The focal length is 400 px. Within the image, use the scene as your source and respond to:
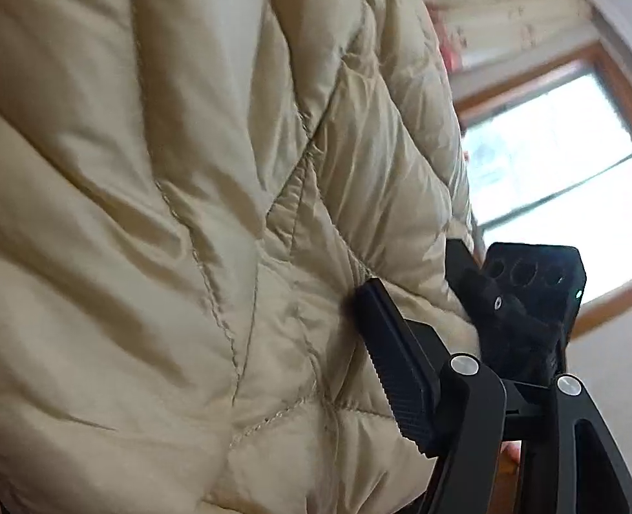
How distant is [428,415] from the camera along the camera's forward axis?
80 millimetres

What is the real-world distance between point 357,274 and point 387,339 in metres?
0.022

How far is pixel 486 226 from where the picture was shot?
2.249 m

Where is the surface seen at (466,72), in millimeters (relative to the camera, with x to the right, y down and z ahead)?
(973, -1077, 2118)

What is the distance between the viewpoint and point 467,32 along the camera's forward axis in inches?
79.56

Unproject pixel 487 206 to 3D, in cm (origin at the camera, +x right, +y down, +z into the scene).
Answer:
(106.6, -26.9, 225.9)

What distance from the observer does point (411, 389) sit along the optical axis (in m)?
0.086

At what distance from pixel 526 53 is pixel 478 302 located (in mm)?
2617

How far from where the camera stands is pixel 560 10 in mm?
1906

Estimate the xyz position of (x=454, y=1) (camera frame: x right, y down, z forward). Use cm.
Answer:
(97.4, -155.9, 203.7)

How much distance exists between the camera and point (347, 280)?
4.37 inches

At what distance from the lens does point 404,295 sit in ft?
0.391

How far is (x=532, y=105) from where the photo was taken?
7.127 feet

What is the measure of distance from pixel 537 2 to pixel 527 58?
460 millimetres

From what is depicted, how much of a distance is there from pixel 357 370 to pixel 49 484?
86 mm

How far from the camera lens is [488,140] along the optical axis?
2.260 metres
